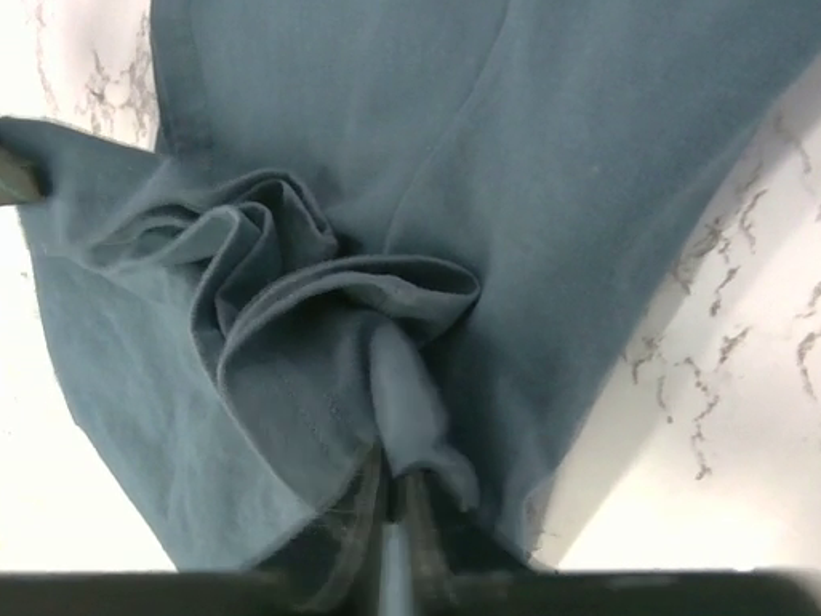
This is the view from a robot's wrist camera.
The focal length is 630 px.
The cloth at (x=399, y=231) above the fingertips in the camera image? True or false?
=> True.
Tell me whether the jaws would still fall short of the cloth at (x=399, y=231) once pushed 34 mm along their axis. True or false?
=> True.
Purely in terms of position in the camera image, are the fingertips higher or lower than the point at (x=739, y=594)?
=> Higher.
